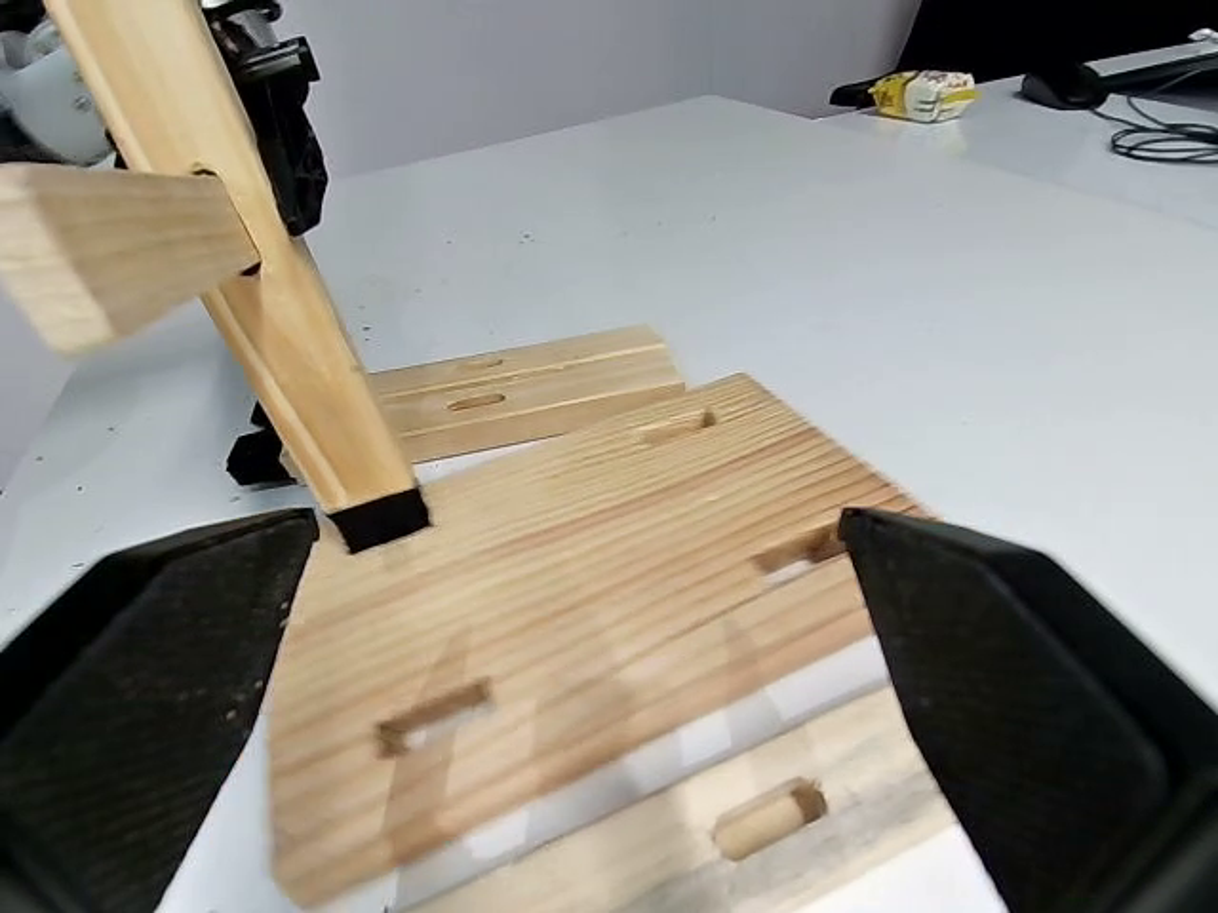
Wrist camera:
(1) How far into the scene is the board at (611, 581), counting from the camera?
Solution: 20.2 centimetres
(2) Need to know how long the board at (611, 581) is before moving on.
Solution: 22.7 centimetres
